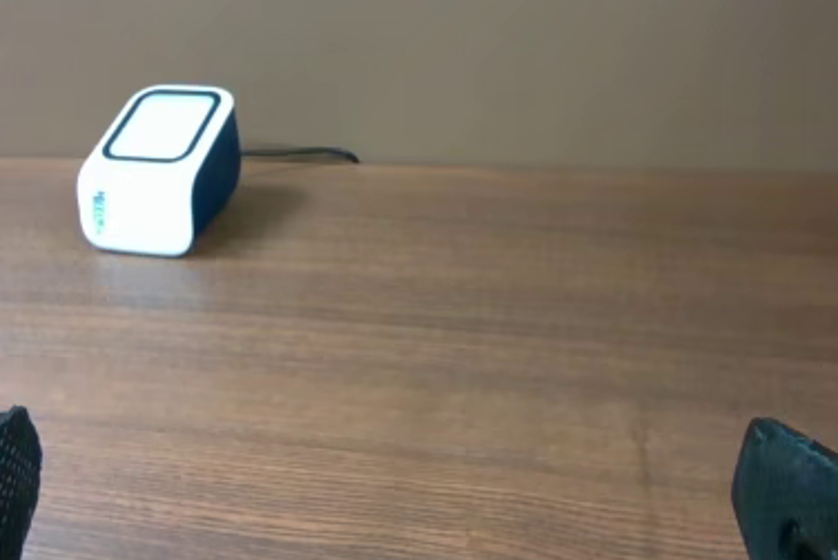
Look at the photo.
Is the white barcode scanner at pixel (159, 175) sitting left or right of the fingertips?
left

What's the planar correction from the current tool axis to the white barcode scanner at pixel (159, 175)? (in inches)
left 6.3 in and down 5.0 in

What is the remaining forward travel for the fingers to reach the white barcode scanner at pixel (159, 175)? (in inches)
14.9 in

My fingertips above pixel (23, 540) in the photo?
yes

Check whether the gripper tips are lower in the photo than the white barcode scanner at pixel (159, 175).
yes

